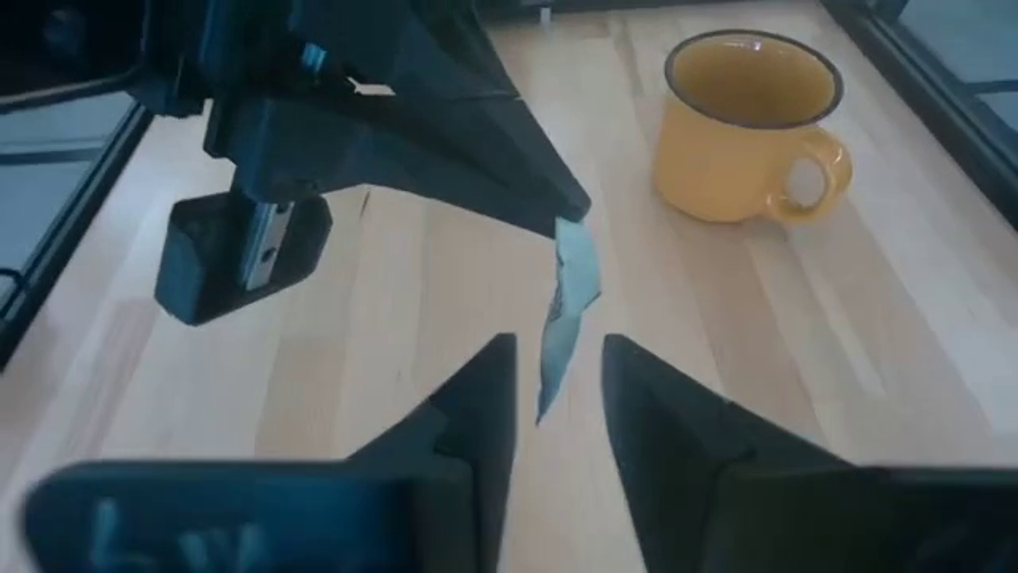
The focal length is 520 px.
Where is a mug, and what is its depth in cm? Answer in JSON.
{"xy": [754, 85], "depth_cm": 36.2}
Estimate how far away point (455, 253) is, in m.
0.382
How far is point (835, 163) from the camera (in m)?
0.320
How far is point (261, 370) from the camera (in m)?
0.328
